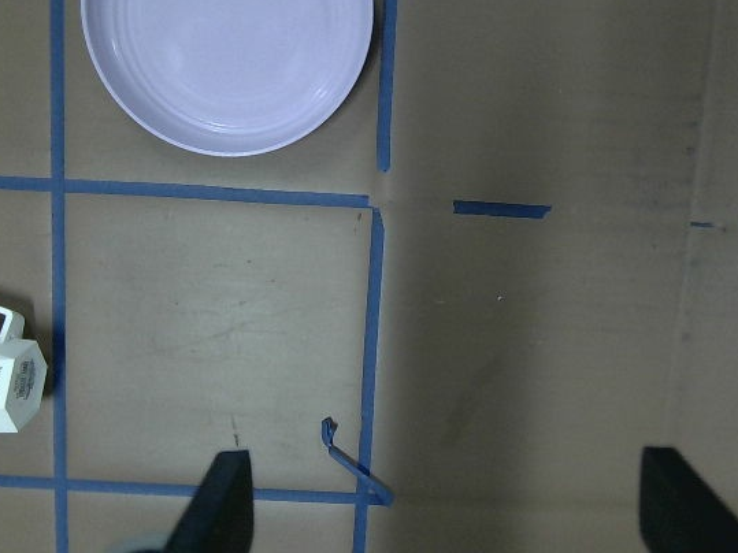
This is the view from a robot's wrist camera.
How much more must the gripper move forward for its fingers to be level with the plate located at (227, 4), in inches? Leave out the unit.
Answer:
12.3
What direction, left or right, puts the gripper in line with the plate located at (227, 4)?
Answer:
left
